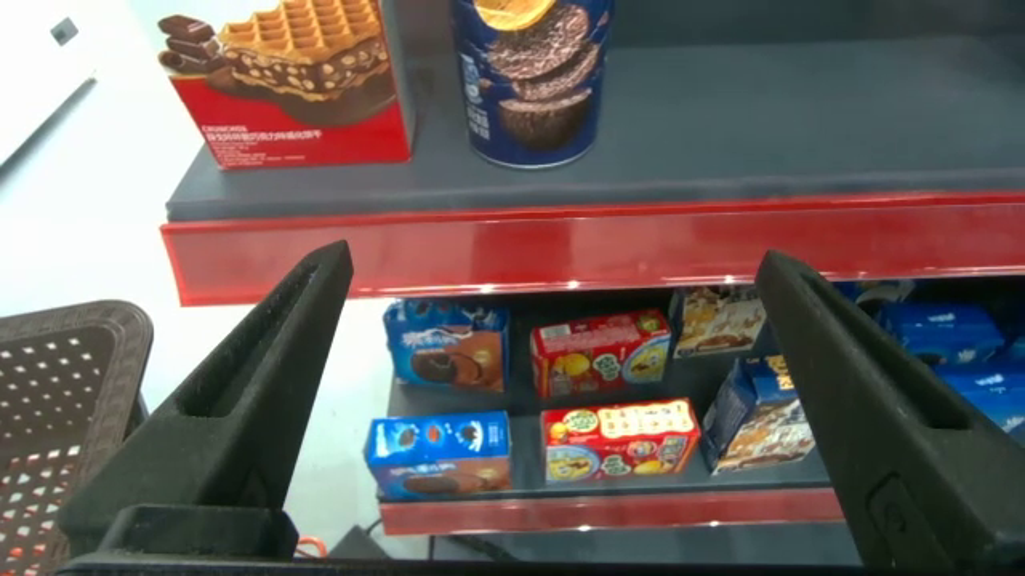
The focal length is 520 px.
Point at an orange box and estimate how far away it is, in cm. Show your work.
Location: (617, 440)
Edges: (545, 446), (698, 434)
Size in the image = sqrt((698 - 545)^2 + (446 - 434)^2) = 153 px
Real size ≈ 13.6 cm
Depth = focal length * real size / size in the image = 520 * 13.6 / 153 = 46.2 cm
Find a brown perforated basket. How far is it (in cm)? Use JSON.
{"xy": [76, 346], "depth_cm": 25.2}
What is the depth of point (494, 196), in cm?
22.5
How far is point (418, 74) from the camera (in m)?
0.287
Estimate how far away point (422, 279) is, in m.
0.234
